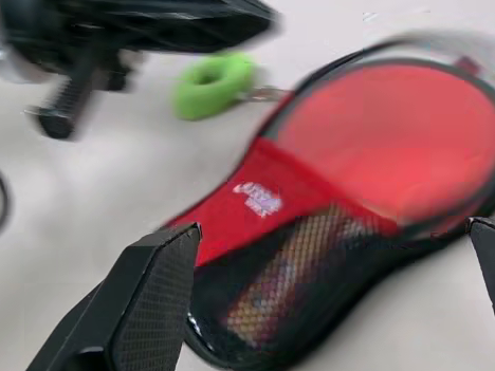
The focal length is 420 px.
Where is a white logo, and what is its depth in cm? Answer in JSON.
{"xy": [257, 199], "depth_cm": 23.5}
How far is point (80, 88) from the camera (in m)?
0.179
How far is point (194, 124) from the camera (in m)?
0.299
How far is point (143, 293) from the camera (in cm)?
6.9
